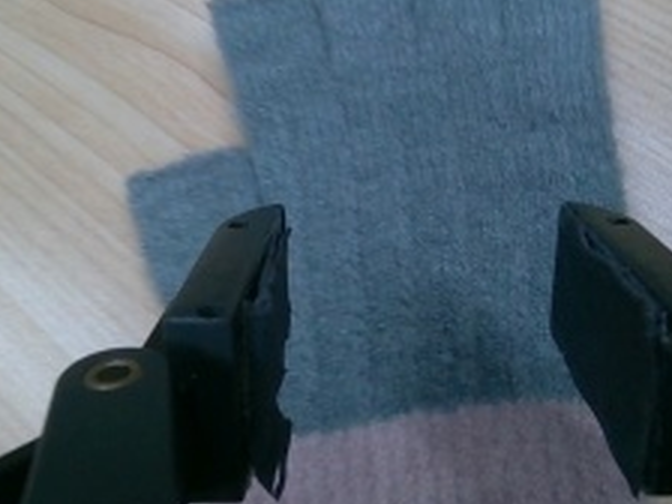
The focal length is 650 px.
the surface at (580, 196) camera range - 0.14 meters
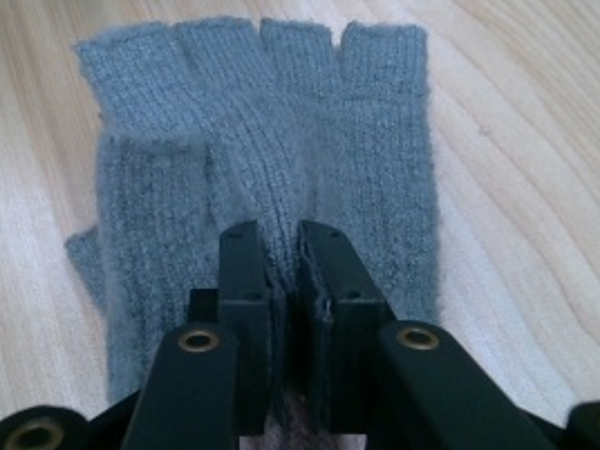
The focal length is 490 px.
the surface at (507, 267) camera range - 0.17 meters
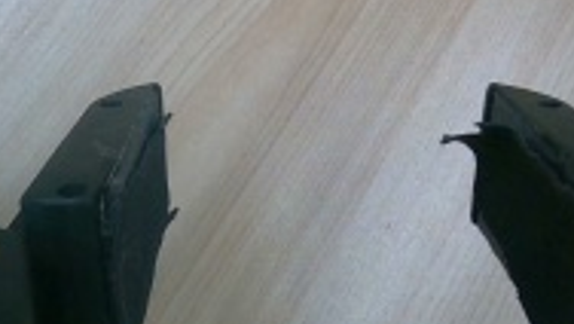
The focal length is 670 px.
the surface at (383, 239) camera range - 0.18 meters
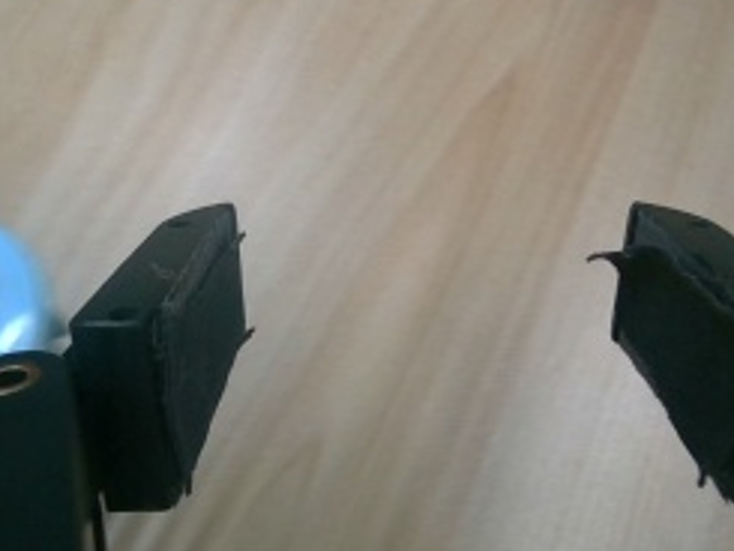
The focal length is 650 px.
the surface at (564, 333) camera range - 0.19 meters
